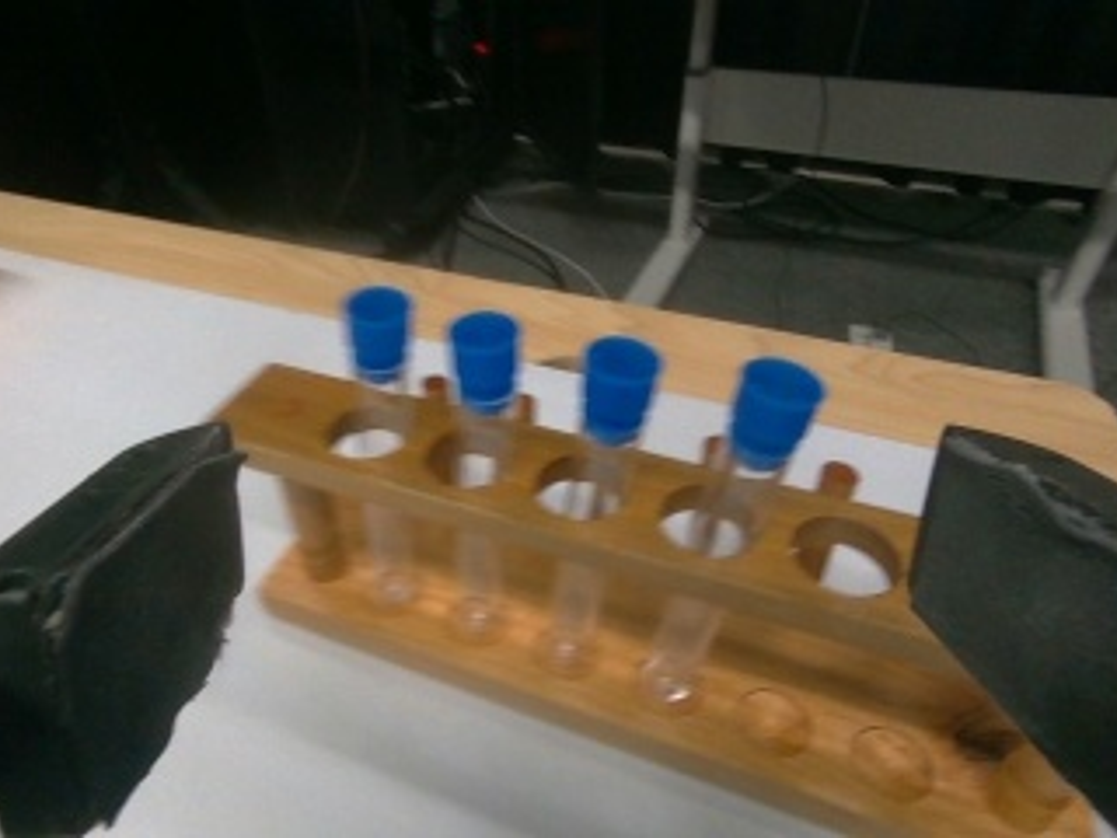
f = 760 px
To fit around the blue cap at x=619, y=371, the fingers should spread 0.6 inches.
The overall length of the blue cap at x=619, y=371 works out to 0.9 inches.
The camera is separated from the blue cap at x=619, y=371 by 6.0 inches.
